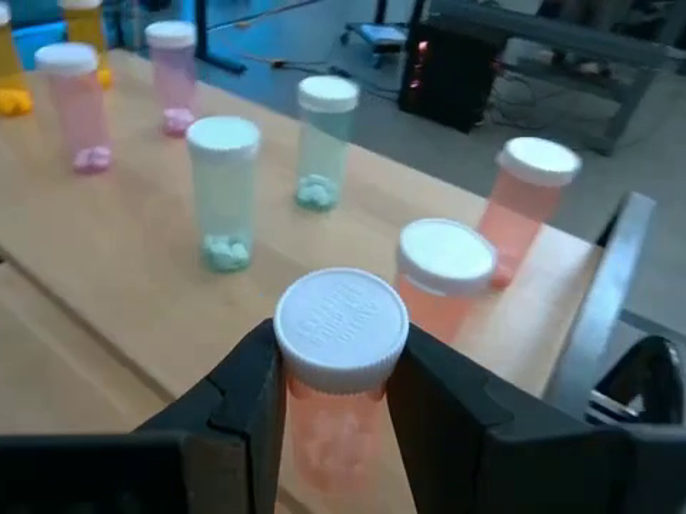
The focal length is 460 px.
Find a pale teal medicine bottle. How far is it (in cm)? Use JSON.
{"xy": [329, 93], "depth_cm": 20.6}
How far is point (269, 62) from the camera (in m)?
3.185
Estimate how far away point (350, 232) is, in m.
0.233
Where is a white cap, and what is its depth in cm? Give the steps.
Location: (340, 319)
Endpoints: (275, 331), (408, 331)
Apparent size = 408 - 275 = 133 px
Actual size: about 2.5 cm
Distance from the camera = focal length * actual size / apparent size = 460 * 2.5 / 133 = 8.6 cm
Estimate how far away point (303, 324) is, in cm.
8.8
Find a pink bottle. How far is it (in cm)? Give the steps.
Location: (65, 59)
Endpoints: (64, 44), (83, 172)
Apparent size = sqrt((83 - 64)^2 + (172 - 44)^2) = 129 px
Actual size: about 6.4 cm
Distance from the camera = focal length * actual size / apparent size = 460 * 6.4 / 129 = 22.8 cm
